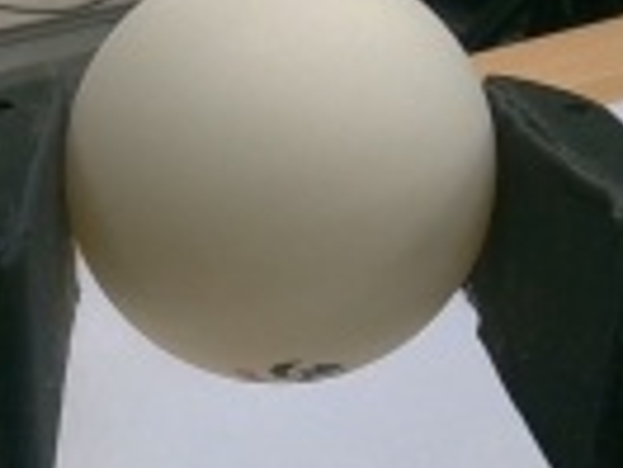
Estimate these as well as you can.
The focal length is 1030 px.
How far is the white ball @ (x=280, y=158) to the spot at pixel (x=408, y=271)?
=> 18 millimeters
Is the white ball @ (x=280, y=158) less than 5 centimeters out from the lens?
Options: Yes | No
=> No
